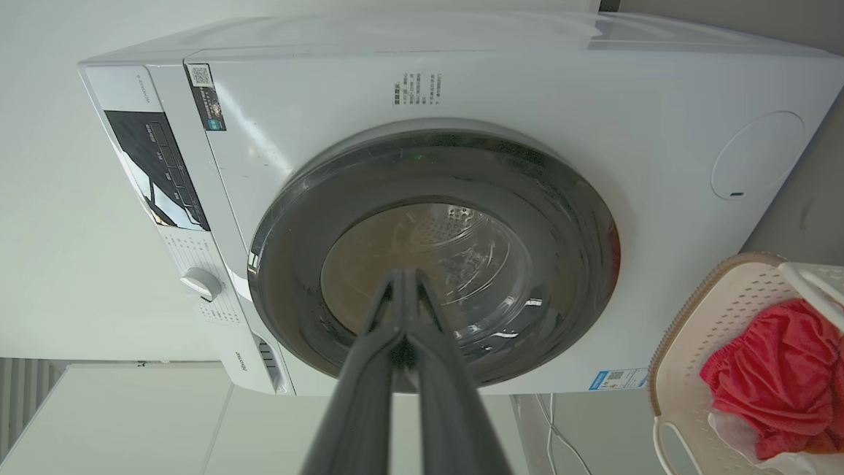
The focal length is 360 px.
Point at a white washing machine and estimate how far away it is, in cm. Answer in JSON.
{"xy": [537, 154], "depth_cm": 35.1}
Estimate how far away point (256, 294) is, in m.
0.483
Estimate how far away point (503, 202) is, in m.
0.410
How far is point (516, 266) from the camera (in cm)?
53.7
